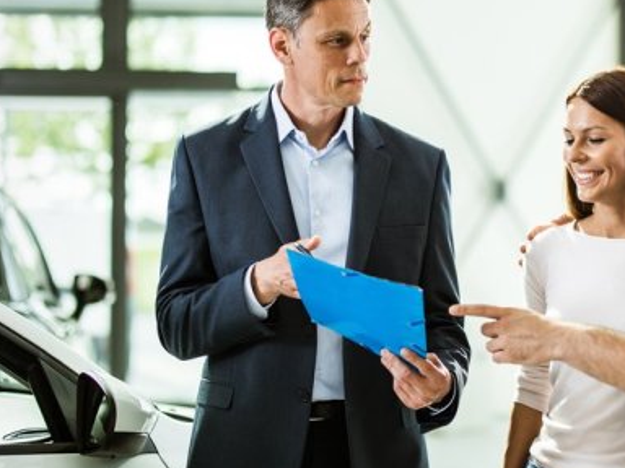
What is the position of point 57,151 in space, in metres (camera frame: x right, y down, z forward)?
(-1.69, -0.55, 10.46)

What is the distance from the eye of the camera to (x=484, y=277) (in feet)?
35.8

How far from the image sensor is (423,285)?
2727 millimetres

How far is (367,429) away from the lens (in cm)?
258

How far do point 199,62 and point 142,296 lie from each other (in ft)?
5.42

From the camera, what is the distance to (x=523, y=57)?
36.6ft

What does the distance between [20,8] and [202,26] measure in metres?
1.23

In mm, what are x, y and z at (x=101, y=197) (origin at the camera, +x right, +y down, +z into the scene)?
(-1415, -250, 10580)

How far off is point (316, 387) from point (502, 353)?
44 centimetres

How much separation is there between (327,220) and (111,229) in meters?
8.02

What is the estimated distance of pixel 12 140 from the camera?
1040 centimetres

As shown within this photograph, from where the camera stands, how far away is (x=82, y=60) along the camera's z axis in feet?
34.7

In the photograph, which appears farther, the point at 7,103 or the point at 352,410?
the point at 7,103

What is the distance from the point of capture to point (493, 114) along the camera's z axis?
11039 millimetres

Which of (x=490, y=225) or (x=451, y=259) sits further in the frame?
(x=490, y=225)

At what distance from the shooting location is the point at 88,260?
1061 centimetres

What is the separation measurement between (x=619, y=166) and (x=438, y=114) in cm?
833

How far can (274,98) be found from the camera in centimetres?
271

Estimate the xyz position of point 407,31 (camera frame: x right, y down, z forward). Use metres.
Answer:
(0.67, -1.42, 10.75)

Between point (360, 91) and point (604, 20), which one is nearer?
point (360, 91)

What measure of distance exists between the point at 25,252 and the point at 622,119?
14.3 feet
